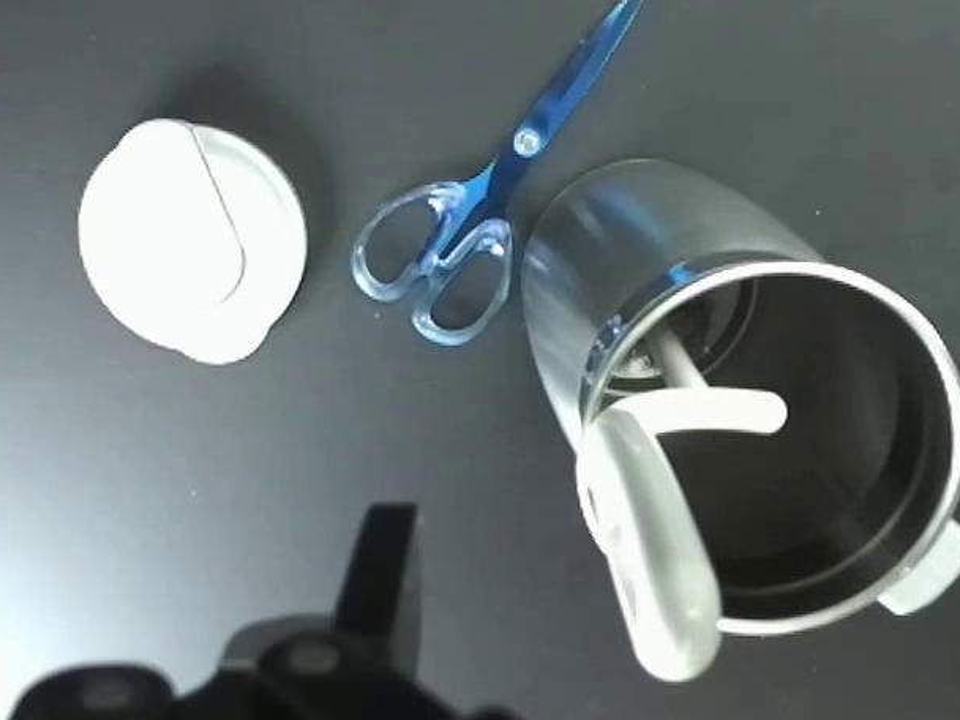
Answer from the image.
[request] Measure the width of the white round lid seen at (191, 245) from the image. Spell it out.
[reply] eighty-nine millimetres
